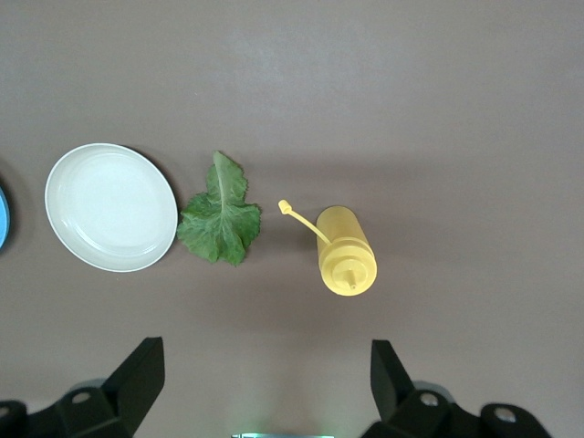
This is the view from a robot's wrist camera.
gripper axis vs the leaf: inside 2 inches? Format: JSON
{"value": false}
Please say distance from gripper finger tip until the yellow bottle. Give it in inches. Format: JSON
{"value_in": 8.6}
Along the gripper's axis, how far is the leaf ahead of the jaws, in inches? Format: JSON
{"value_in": 14.3}
